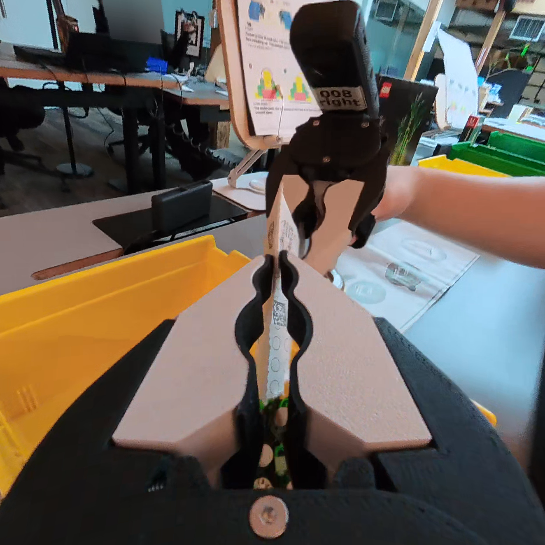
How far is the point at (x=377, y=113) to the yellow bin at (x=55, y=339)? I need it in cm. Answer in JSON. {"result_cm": 31.0}
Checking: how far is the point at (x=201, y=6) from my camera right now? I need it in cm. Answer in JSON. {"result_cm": 408.6}
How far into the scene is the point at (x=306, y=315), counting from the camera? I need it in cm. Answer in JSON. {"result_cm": 9.6}
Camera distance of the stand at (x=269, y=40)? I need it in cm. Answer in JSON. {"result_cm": 55.9}
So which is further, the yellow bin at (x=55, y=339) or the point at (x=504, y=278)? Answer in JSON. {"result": "point at (x=504, y=278)"}
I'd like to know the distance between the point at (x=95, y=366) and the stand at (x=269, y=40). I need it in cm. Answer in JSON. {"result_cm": 55.3}
